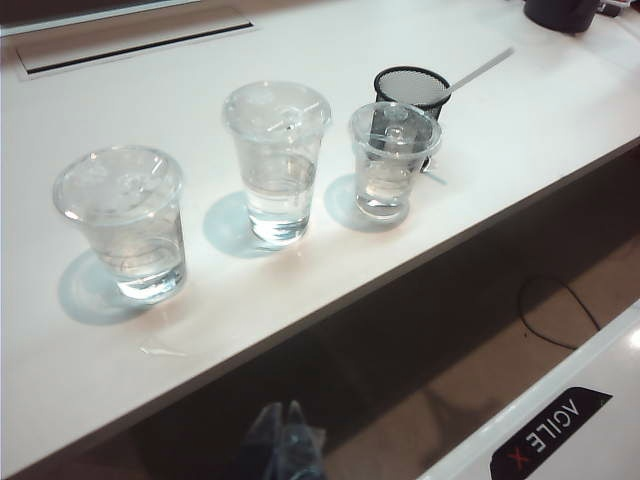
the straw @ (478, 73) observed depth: 29.8 inches
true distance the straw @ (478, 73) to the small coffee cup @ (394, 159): 16.5 inches
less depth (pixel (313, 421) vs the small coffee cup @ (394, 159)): the small coffee cup @ (394, 159)
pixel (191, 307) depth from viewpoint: 17.1 inches
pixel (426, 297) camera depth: 53.8 inches
